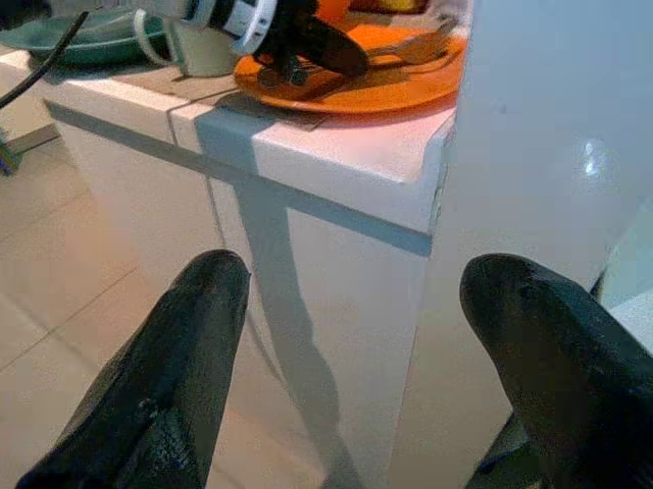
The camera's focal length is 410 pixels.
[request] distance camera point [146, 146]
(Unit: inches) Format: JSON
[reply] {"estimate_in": 17.0}
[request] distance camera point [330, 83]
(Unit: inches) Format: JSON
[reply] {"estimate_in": 13.4}
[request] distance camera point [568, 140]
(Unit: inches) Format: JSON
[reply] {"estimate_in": 6.8}
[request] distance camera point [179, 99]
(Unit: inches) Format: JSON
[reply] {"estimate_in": 14.3}
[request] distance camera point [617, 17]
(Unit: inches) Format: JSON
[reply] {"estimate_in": 5.5}
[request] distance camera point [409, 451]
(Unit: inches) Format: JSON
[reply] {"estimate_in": 19.3}
